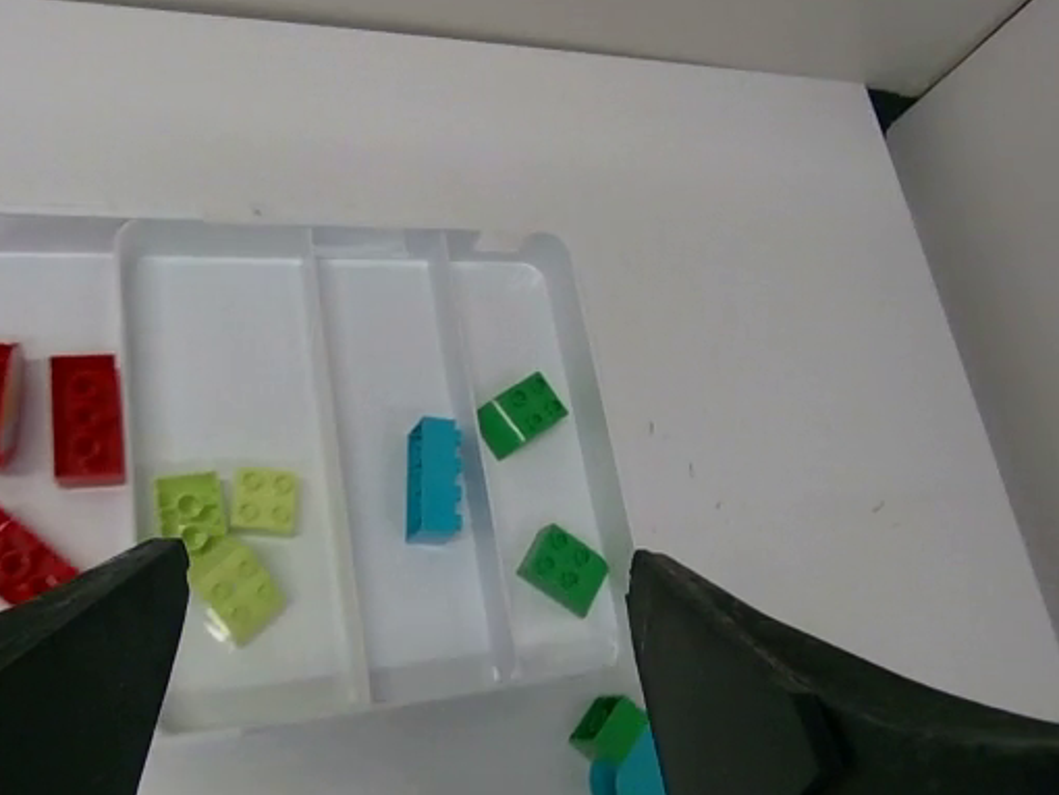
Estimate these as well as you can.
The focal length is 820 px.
> From end to end, how long is the cyan brick in mm? Number only.
68
> Give me the range from the camera to the cyan brick. Answer in mm. Number only.
434
> Need depth of the white tray from the camera. Answer in mm. Number only.
495
